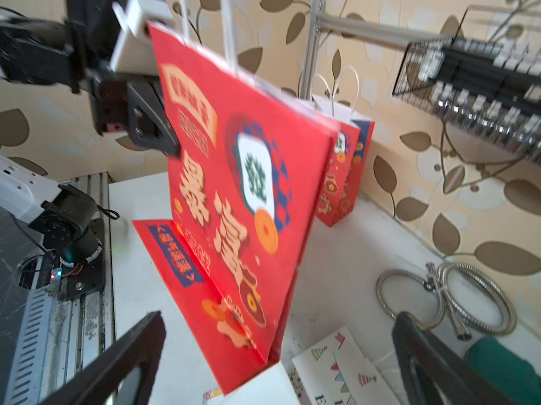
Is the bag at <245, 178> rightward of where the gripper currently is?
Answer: No.
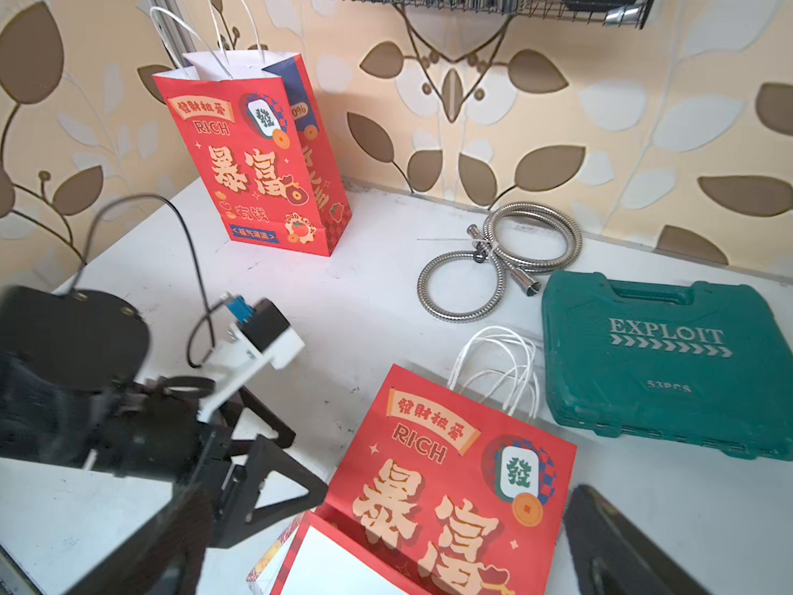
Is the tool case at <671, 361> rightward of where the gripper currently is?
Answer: Yes.
